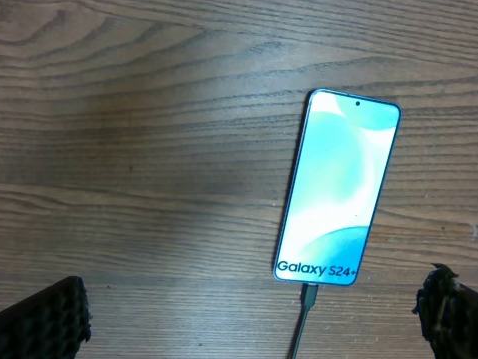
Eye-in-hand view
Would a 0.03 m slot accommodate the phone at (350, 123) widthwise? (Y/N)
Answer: N
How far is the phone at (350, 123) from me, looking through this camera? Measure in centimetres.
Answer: approximately 24.7 cm
